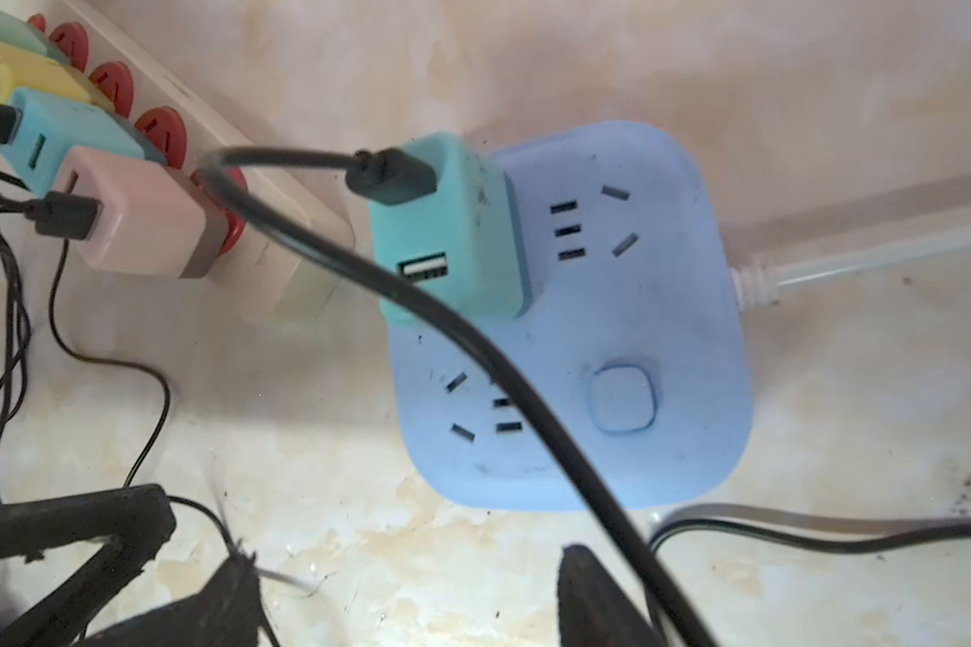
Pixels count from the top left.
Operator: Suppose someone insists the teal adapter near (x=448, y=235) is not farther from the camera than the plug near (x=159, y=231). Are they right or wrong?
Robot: right
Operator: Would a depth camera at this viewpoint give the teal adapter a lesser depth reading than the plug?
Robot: yes
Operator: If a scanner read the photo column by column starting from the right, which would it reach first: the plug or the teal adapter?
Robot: the teal adapter
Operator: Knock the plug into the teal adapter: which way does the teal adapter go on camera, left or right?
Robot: right
